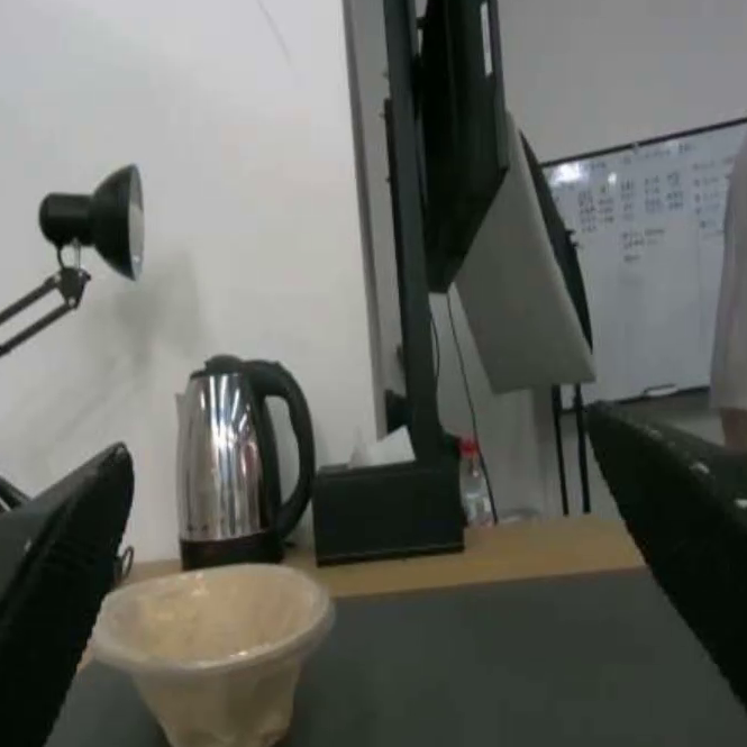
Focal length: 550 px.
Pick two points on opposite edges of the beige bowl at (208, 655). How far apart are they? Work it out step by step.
True size ~ 13.2 cm
Endpoints: (148, 706), (305, 575)
Apparent size = sqrt((305 - 148)**2 + (706 - 575)**2) = 204 px
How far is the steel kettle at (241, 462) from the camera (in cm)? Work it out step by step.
True size ~ 19.5 cm
Endpoints: (178, 462), (313, 462)
Apparent size = 313 - 178 = 135 px
Depth = focal length * true size / apparent size = 550 * 19.5 / 135 = 79.4 cm
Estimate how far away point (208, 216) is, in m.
0.927
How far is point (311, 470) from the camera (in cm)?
78.6
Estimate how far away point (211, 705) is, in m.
0.295
